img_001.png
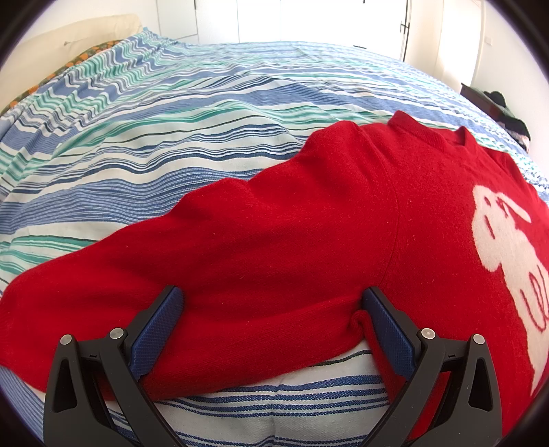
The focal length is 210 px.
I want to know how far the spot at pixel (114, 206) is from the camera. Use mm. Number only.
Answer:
130
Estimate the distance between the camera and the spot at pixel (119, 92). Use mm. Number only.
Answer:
356
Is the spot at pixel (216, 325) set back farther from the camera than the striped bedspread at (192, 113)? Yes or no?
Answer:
no
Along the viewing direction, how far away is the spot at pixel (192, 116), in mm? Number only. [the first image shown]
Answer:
207
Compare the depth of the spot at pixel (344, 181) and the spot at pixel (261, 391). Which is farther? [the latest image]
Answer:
spot at pixel (344, 181)
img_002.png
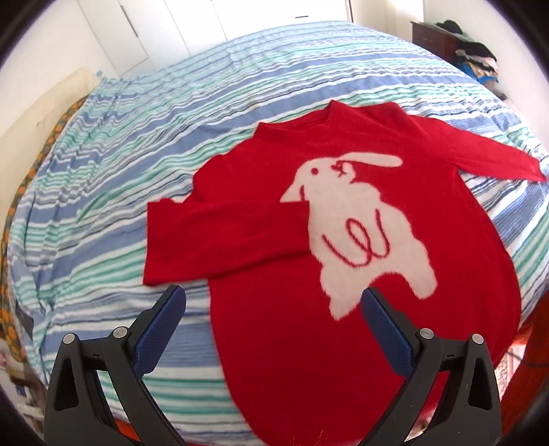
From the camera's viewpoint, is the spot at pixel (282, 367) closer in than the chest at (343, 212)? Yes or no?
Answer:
yes
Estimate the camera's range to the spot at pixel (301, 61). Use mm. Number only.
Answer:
491
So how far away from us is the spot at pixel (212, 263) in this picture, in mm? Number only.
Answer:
231
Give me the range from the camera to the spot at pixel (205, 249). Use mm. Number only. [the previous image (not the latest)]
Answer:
105
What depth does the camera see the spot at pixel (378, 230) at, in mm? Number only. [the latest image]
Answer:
203
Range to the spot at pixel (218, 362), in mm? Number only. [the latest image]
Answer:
175
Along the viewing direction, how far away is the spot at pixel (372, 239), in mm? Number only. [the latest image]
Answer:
200
